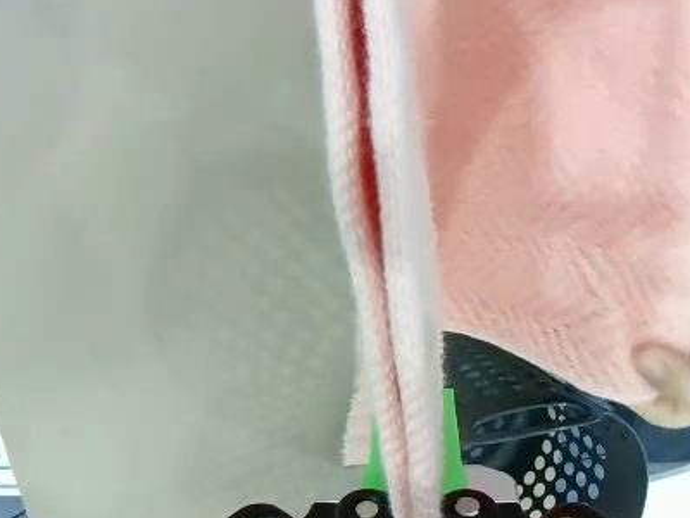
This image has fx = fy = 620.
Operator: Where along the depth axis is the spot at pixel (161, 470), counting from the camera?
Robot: 59.1 centimetres.
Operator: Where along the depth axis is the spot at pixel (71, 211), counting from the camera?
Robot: 51.9 centimetres.
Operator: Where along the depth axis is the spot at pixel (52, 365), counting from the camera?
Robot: 55.0 centimetres.
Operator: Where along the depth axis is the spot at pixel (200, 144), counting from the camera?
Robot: 52.0 centimetres.
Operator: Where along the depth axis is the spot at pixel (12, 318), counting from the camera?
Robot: 53.4 centimetres.
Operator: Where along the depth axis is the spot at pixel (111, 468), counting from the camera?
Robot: 58.3 centimetres.
